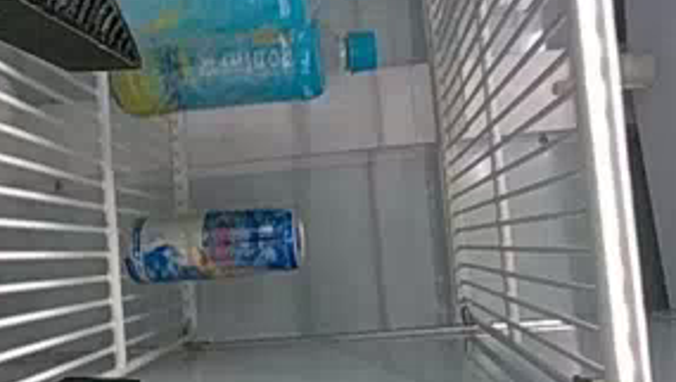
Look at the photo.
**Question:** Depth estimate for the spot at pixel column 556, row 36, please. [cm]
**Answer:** 53.9 centimeters

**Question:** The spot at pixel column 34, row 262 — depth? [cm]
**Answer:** 53.5 centimeters

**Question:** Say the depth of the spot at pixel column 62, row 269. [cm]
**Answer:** 52.4 centimeters

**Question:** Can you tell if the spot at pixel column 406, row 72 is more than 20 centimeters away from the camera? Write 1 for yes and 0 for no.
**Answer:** 1

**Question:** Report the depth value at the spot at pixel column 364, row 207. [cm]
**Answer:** 54.2 centimeters

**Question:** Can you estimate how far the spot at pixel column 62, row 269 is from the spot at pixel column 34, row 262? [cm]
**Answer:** 3.9 centimeters

